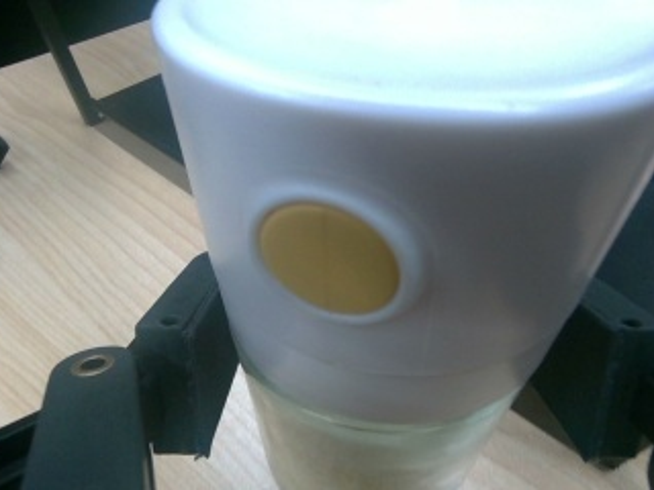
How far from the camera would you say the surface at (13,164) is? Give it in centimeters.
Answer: From where the picture was taken, the surface at (13,164) is about 29.4 centimeters away.
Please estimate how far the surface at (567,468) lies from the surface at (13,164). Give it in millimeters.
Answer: Measured point to point, the surface at (567,468) and the surface at (13,164) are 352 millimeters apart.
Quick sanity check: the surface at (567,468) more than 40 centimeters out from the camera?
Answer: no
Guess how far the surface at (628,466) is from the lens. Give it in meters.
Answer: The camera sees the surface at (628,466) at a depth of 0.167 meters.
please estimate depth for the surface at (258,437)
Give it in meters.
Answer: From where the picture was taken, the surface at (258,437) is about 0.175 meters away.
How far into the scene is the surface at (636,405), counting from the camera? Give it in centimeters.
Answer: Along the camera's viewing axis, the surface at (636,405) is 6.9 centimeters out.
